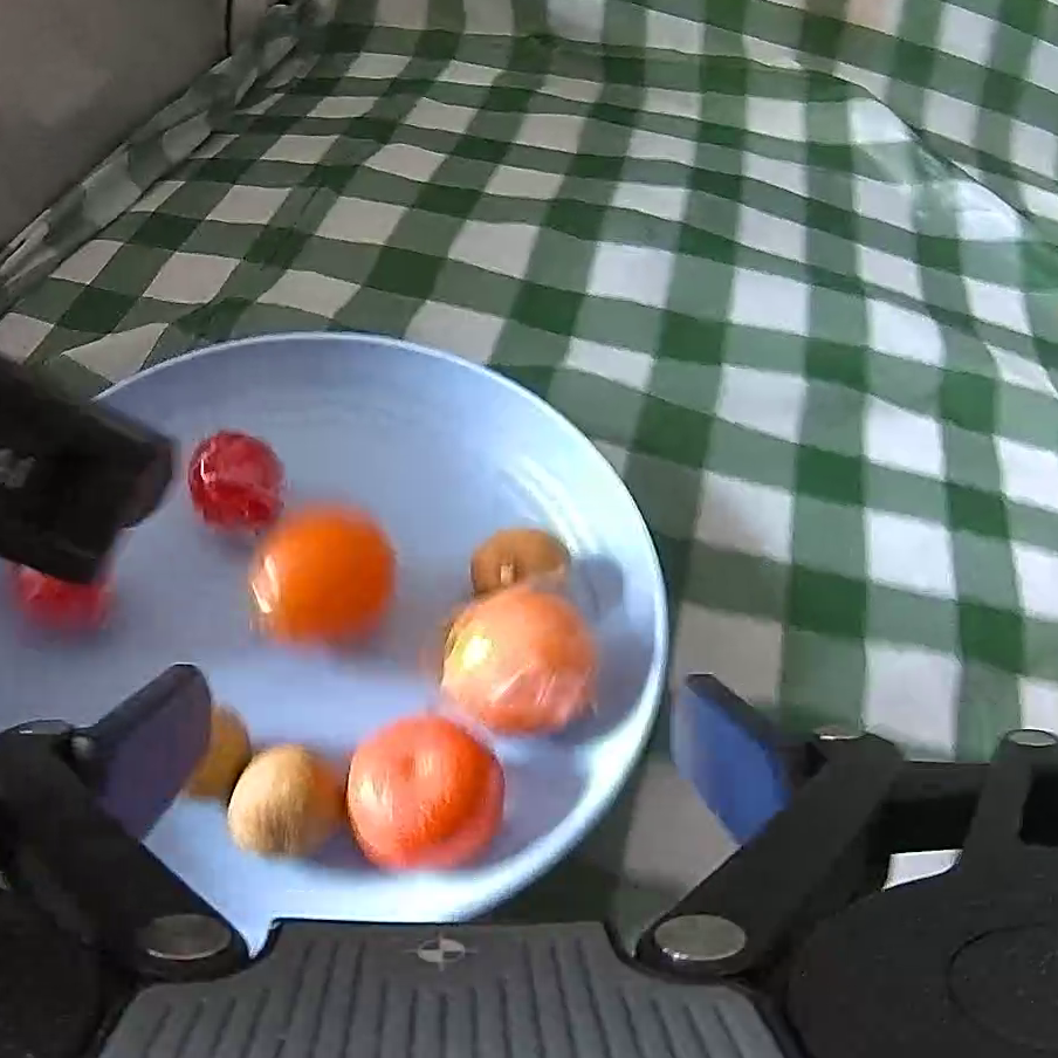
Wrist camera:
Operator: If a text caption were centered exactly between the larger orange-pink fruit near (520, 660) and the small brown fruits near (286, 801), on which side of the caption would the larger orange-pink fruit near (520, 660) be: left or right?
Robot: Right.
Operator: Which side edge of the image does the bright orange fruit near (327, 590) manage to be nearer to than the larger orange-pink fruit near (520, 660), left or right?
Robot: Left.
